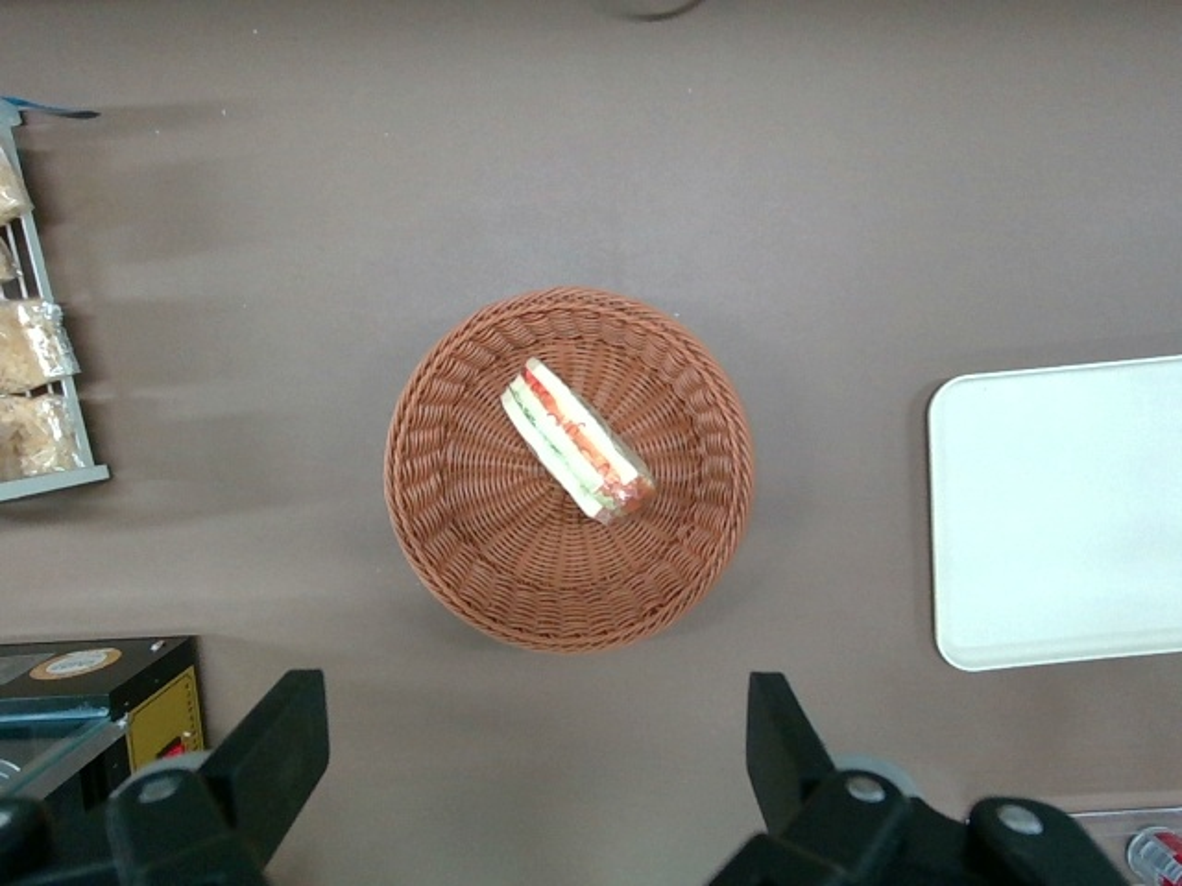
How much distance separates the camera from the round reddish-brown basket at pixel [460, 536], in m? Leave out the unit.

0.614

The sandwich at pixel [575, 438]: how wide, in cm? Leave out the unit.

5.4

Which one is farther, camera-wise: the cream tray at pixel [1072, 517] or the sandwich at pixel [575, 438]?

cream tray

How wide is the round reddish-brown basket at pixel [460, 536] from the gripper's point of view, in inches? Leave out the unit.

11.5

